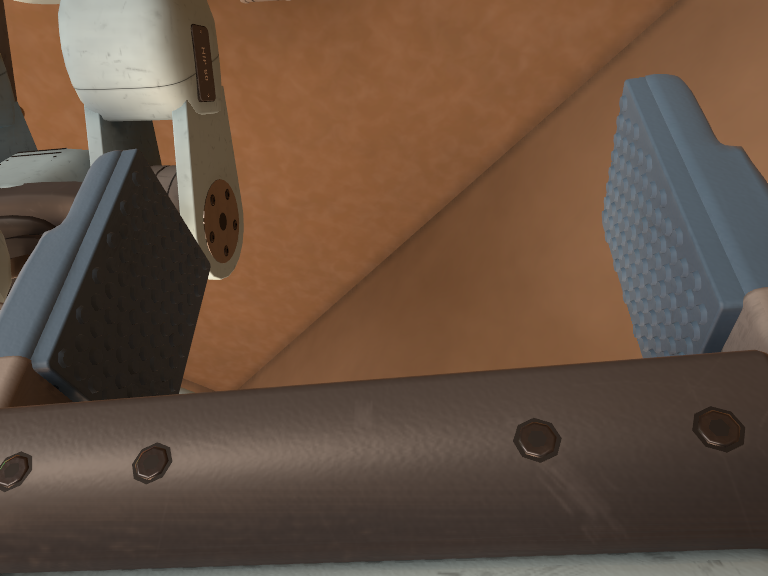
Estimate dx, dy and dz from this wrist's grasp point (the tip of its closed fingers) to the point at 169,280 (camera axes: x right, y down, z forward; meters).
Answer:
(-0.047, 0.021, -0.001)

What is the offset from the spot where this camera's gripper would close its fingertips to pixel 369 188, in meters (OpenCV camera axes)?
(-0.039, -0.245, 1.467)

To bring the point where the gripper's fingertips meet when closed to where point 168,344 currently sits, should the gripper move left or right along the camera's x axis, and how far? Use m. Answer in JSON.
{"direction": "left", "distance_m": 0.046}

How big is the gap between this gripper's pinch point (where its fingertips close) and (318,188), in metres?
1.519

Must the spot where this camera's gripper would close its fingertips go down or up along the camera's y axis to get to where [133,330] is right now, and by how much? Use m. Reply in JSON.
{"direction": "down", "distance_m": 0.030}

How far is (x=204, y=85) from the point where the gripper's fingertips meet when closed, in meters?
0.640

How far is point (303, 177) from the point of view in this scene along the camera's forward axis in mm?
1593

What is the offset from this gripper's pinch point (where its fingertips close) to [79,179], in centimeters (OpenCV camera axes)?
(-36.6, -10.8, 58.4)

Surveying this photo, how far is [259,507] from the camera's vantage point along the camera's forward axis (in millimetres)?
63

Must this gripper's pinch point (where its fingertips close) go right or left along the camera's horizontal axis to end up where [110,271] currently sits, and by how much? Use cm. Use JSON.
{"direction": "left", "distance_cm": 4.9}

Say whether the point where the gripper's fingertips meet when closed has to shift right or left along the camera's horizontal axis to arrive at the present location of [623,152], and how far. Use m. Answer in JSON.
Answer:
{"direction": "right", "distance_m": 0.045}

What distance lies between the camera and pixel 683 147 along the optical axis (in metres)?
0.094

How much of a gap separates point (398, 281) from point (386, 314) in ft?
0.332

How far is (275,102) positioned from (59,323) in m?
1.415

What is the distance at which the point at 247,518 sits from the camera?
0.204ft

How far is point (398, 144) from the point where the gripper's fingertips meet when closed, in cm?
138.5

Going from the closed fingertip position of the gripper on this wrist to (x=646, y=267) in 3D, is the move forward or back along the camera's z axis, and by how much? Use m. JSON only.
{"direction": "back", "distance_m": 0.024}

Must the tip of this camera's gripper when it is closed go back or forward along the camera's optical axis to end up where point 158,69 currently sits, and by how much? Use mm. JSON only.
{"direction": "forward", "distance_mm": 502}

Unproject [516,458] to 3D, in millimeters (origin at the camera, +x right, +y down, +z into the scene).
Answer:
(14, 18, 61)

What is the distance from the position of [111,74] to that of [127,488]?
67.7cm
